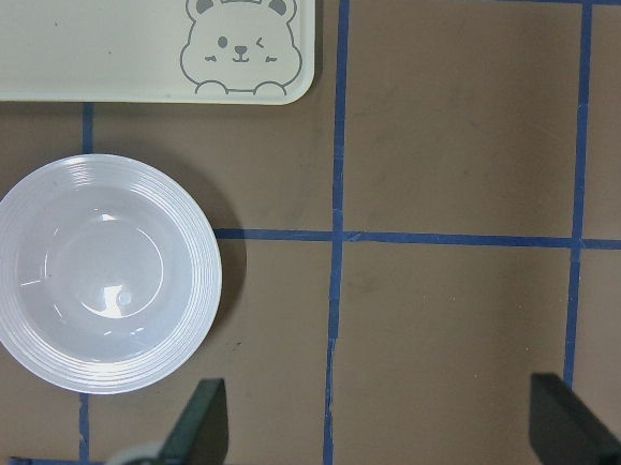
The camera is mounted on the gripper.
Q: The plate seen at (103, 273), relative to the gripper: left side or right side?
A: left
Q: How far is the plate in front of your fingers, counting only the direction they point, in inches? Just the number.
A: 12.7
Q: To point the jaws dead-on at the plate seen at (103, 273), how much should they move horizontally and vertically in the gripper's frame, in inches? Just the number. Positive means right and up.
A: -9.5, -1.4
